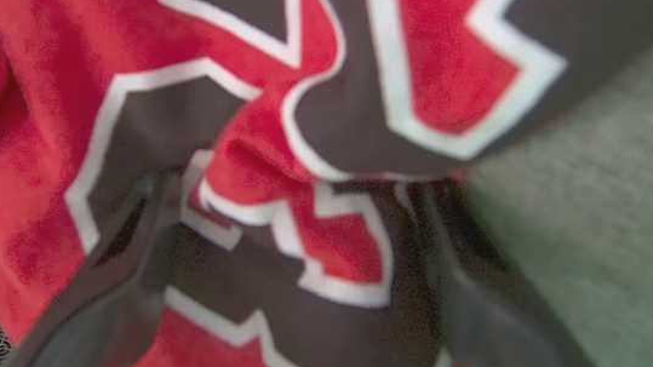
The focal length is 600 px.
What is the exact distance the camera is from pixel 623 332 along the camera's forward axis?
0.081m

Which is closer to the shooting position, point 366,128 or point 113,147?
point 366,128

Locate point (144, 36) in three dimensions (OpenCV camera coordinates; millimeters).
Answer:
(-30, -25, 96)

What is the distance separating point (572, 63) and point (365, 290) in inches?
1.64

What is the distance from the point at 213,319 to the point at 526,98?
0.061 metres

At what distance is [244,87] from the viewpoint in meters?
0.095

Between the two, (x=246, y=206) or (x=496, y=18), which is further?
(x=246, y=206)

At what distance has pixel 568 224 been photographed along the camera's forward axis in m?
0.081

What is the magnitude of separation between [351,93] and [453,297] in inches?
1.32

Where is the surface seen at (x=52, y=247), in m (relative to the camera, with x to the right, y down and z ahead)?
(-0.053, 0.012, 0.112)

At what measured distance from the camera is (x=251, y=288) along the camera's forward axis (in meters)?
0.095

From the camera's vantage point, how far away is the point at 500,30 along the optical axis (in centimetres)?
6.3

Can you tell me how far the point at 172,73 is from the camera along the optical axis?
3.84 inches

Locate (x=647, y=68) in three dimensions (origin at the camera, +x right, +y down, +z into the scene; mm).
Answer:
(38, -14, 71)

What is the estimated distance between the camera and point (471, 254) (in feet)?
0.279

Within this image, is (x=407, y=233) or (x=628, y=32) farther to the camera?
(x=407, y=233)

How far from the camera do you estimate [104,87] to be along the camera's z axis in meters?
0.099

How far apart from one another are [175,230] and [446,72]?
53 millimetres

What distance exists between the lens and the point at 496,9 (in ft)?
0.204
